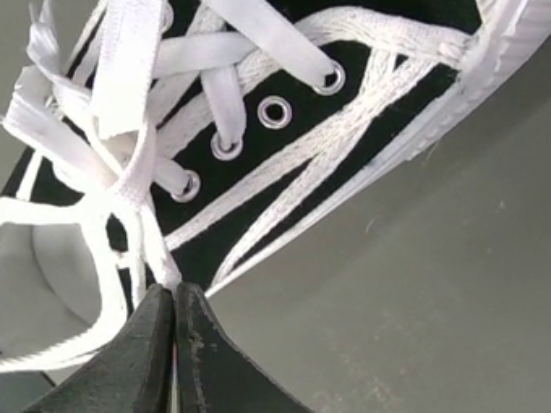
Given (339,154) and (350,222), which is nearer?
(339,154)

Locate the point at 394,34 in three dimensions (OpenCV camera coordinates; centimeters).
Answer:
(2.6, -3.8, 14.3)

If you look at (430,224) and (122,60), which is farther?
(430,224)

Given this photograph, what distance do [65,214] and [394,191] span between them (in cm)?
10.4

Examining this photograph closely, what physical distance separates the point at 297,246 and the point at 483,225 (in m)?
0.07

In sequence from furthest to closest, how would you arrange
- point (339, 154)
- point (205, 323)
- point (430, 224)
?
point (430, 224) → point (339, 154) → point (205, 323)

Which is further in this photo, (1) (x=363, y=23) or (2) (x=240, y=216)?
(2) (x=240, y=216)

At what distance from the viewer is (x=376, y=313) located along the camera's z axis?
9.16 inches

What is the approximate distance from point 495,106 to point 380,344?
9.7cm

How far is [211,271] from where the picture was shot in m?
0.18

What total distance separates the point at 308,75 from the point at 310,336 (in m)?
0.13

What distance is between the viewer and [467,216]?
201mm

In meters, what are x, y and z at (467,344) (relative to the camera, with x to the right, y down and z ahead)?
(0.063, 0.046, 0.221)

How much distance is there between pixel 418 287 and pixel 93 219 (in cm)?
11.4

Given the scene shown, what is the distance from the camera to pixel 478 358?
0.22m

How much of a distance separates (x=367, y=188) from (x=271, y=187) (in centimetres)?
5.4

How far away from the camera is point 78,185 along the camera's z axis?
0.15 meters

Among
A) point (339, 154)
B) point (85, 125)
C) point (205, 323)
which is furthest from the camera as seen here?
point (339, 154)

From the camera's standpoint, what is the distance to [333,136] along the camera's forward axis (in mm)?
160

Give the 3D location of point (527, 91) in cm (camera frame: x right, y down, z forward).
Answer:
(6.6, -3.1, 17.8)

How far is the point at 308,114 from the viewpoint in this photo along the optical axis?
15.8cm

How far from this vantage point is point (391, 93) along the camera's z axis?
0.497 ft

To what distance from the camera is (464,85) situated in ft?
0.50
